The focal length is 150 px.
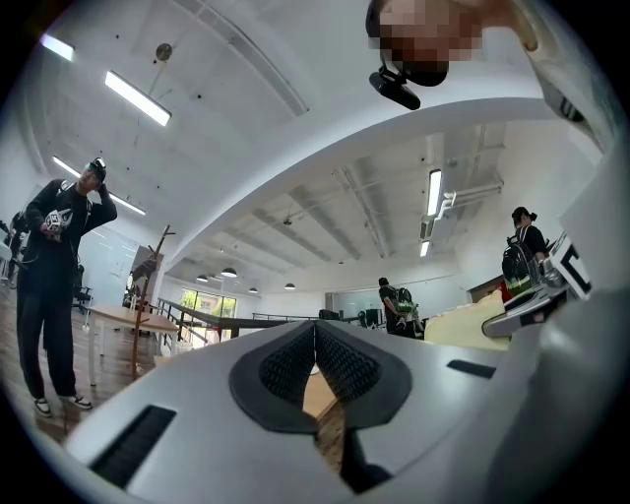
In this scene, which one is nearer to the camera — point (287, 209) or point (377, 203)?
point (377, 203)

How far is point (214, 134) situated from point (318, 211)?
2.857m

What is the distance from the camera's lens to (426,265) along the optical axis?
489.0 cm

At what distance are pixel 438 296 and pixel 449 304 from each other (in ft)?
1.610

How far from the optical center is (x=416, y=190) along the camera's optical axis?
273.9 cm

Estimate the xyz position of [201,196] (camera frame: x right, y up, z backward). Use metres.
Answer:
(-2.924, 1.402, -3.189)

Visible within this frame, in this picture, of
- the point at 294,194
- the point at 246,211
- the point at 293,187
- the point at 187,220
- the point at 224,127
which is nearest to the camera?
the point at 293,187

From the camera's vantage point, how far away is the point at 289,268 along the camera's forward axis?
6.907 meters

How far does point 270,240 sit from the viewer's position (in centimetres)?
532.6

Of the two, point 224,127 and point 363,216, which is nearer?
point 224,127

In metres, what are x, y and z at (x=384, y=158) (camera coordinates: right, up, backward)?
(1.232, 1.608, -2.230)

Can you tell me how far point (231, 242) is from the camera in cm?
516.4

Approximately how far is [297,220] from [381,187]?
7.905ft

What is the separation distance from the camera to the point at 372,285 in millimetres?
5441

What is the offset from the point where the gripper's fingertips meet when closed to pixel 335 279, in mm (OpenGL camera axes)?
(869, -1152, -6000)

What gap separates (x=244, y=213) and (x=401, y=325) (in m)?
2.758

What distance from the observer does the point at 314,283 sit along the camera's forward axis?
629.7 centimetres

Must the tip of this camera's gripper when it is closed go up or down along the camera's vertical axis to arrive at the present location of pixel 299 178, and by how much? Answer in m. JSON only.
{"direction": "up", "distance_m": 0.667}

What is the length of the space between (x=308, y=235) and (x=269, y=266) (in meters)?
2.721

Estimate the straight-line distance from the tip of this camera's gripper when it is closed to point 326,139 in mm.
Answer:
1307

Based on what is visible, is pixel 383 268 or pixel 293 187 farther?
pixel 383 268

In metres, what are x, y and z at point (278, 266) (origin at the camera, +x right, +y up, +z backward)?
(-1.668, -0.738, -6.728)

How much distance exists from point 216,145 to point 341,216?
10.931 feet

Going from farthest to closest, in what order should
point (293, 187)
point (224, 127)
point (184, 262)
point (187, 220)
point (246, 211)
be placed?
1. point (184, 262)
2. point (187, 220)
3. point (224, 127)
4. point (246, 211)
5. point (293, 187)

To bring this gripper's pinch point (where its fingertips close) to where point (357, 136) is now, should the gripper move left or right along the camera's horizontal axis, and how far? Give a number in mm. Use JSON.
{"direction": "right", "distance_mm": 288}

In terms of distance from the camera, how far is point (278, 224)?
4502 millimetres

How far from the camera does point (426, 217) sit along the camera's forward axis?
105.10 inches
